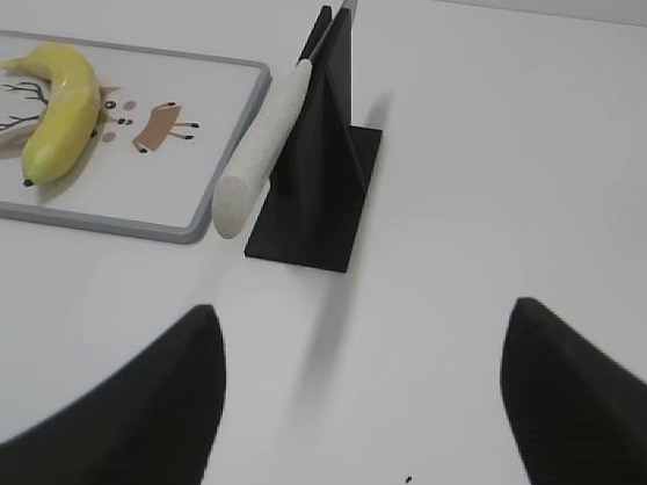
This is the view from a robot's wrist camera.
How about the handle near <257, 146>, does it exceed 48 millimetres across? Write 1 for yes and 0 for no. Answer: 0
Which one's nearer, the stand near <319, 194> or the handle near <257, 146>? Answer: The handle.
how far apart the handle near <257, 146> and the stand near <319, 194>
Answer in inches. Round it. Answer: approx 5 inches
